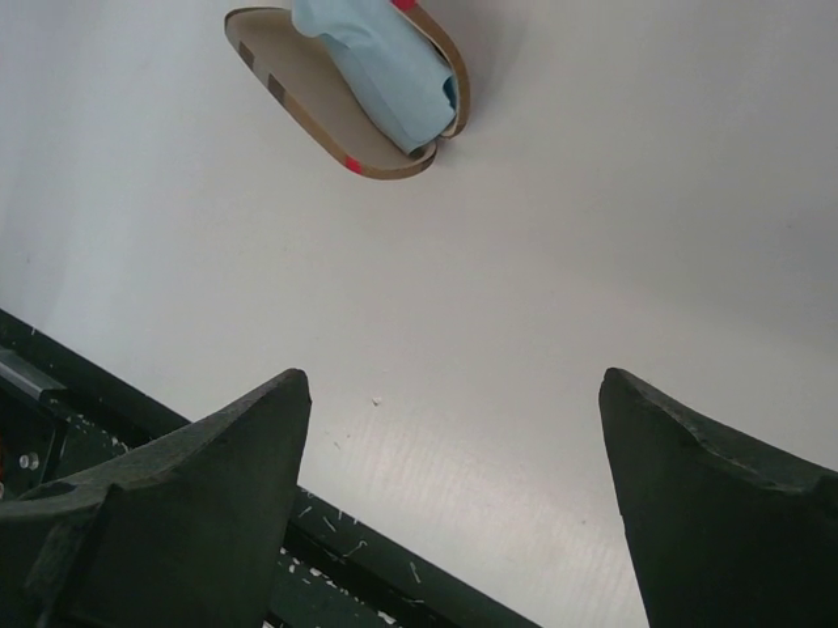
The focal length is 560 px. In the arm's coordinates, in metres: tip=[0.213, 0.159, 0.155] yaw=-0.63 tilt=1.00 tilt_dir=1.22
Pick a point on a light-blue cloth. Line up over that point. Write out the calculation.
Light-blue cloth: at (396, 71)
Spot straight below the gripper: (572, 362)
Error right in the image ~ -0.093 m
Error up in the image ~ 0.163 m
Image right, in the arm's axes = (cos(yaw), sin(yaw)) = (cos(-0.63), sin(-0.63)) = (0.808, -0.589)
Image up, in the arm's axes = (-sin(yaw), cos(yaw)) = (0.589, 0.808)
Move = error right * image right + error up * image up = -0.093 * (0.808, -0.589) + 0.163 * (0.589, 0.808) = (0.021, 0.186) m
New position = tip + move = (0.213, 0.159) + (0.021, 0.186) = (0.234, 0.345) m
Length of the move = sqrt(0.021**2 + 0.186**2) = 0.187 m
Lined up already (within 0.02 m)? 0.187 >= 0.02, so no
